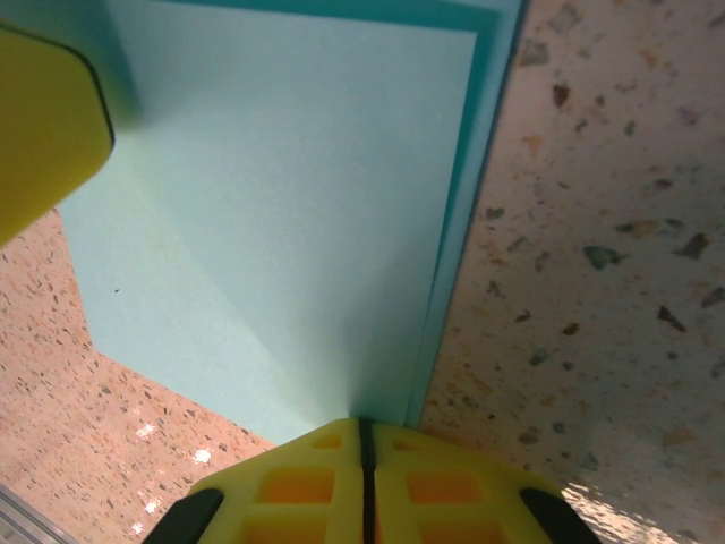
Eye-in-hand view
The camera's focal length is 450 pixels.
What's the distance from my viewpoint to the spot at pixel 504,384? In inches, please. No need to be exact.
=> Maybe 3 in.
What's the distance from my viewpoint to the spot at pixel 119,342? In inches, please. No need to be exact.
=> Maybe 5 in.
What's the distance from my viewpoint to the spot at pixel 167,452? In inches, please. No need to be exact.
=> Maybe 5 in.
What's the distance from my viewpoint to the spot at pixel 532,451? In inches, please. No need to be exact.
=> Maybe 3 in.
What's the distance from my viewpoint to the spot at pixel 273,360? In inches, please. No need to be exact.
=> Maybe 4 in.
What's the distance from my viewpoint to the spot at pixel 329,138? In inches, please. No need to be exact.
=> Maybe 3 in.
